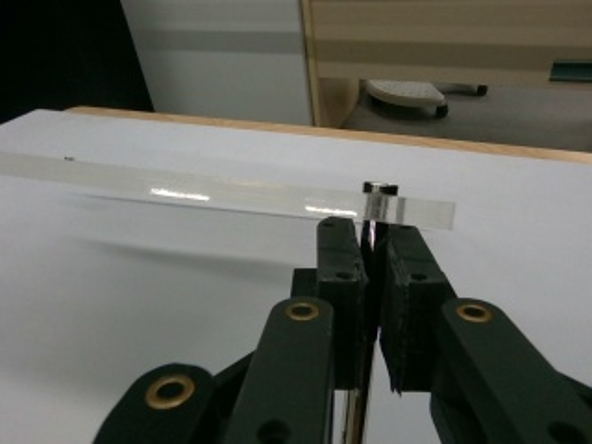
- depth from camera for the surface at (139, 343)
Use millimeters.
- Approximately 259 mm.
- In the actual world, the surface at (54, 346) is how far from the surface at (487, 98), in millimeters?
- Roughly 2021 mm.
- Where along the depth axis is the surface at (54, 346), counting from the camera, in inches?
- Maybe 10.4 in.
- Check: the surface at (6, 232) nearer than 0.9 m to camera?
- yep
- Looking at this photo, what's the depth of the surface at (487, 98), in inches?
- Estimated at 72.7 in.
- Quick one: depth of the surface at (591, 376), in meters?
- Close to 0.199 m.
